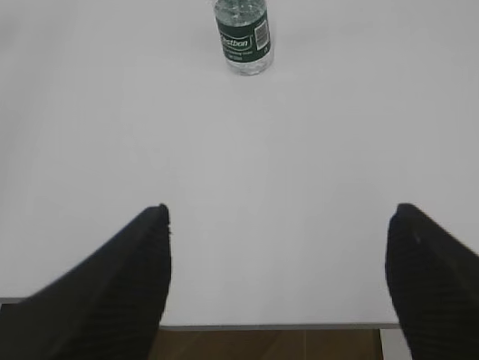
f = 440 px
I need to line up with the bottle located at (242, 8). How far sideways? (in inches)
About 1.0 inches left.

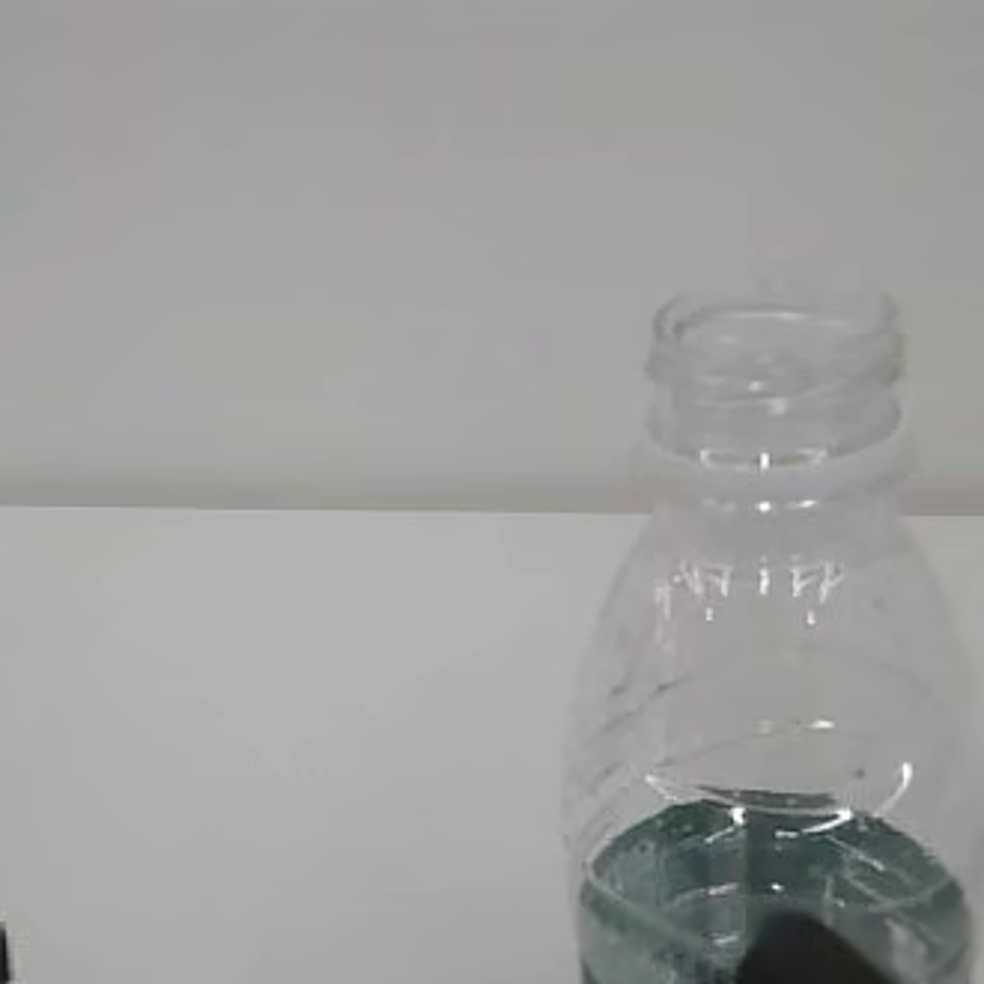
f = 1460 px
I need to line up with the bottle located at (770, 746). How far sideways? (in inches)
About 2.1 inches right.

